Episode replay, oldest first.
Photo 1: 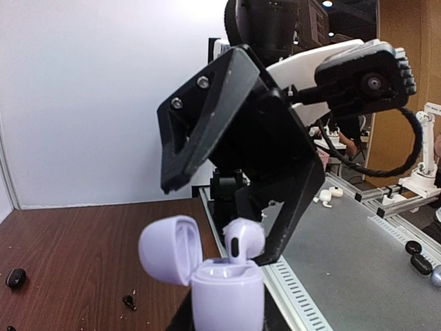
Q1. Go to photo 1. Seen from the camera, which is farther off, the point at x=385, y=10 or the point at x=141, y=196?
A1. point at x=385, y=10

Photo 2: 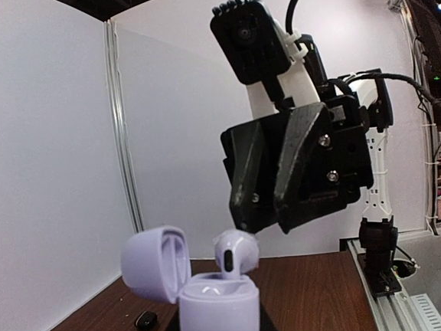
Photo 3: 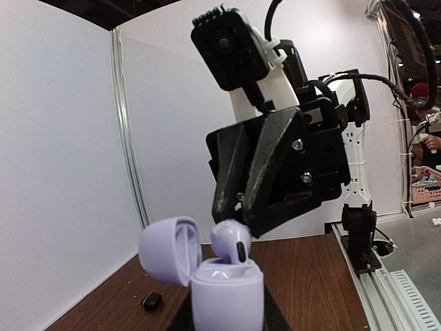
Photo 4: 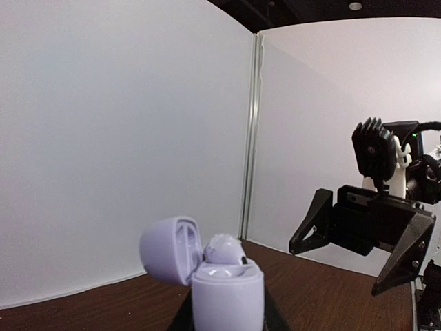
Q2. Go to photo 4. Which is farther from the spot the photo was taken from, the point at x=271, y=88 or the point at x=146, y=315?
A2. point at x=271, y=88

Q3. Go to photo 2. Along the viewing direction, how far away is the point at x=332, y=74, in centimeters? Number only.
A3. 68.3

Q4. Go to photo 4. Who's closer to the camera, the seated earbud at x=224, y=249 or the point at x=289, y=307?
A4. seated earbud at x=224, y=249

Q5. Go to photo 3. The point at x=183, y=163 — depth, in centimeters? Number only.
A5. 85.2

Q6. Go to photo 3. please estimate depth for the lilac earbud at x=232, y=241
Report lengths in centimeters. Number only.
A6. 8.4

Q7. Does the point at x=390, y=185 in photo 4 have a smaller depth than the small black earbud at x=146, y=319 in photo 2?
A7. Yep.

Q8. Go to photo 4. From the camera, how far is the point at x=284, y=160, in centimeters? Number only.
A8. 91.7

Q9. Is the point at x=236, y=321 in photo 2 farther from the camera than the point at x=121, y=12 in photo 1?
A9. Nope.

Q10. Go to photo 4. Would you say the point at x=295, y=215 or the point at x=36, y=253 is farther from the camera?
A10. point at x=295, y=215

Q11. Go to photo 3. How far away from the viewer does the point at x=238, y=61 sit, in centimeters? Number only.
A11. 13.3

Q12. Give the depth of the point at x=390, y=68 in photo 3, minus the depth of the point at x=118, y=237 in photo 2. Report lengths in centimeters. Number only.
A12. -23.1

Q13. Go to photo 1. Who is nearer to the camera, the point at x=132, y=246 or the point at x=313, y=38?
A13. point at x=132, y=246

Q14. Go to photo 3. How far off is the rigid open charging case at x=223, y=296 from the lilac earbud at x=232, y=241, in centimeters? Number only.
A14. 2.3

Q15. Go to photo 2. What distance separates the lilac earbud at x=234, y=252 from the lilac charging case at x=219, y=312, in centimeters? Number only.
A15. 2.3

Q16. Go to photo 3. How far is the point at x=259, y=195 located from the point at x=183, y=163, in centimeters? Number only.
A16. 77.8

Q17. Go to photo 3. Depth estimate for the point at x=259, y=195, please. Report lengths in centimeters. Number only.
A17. 9.5

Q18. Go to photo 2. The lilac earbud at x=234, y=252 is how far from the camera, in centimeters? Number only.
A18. 8.3

